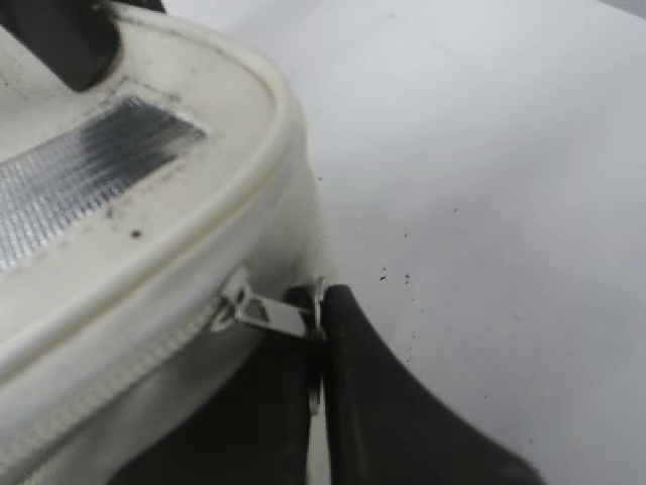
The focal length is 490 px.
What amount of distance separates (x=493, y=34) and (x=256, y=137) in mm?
286

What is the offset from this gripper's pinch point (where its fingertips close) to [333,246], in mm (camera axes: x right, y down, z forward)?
(6, -14, 140)

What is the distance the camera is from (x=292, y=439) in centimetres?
6.3

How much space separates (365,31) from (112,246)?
0.32 metres

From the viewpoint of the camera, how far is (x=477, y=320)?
0.735ft

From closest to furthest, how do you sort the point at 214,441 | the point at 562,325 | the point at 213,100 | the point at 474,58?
the point at 214,441 < the point at 213,100 < the point at 562,325 < the point at 474,58

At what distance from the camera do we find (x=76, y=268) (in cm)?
7.7

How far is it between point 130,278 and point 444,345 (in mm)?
174

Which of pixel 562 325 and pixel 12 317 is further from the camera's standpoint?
pixel 562 325

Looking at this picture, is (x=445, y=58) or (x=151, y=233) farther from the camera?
(x=445, y=58)

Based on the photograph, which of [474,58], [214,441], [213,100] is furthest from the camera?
[474,58]

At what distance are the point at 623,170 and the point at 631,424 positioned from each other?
0.12m

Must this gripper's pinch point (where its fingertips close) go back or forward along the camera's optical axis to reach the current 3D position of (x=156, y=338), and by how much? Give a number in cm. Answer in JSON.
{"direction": "back", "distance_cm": 4.3}

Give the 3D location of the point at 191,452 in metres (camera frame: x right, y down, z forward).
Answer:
(-0.016, 0.028, 0.061)

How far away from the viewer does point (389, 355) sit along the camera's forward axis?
8.7 centimetres

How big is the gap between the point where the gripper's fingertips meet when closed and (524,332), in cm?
13.2

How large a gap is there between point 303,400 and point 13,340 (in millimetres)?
42

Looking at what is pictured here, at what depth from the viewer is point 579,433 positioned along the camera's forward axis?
192 millimetres

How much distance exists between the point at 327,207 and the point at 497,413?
13.2 cm

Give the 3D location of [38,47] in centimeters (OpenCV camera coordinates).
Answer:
(-6.7, -4.1, 11.7)

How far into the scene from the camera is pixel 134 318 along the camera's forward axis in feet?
0.25

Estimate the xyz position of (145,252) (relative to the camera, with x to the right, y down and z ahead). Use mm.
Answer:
(-28, 4, 77)

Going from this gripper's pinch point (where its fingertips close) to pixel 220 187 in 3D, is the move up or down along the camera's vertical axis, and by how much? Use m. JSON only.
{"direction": "up", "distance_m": 0.032}

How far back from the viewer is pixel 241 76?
10.1 centimetres

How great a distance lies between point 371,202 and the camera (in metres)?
0.27

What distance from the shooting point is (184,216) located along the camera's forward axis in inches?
3.13
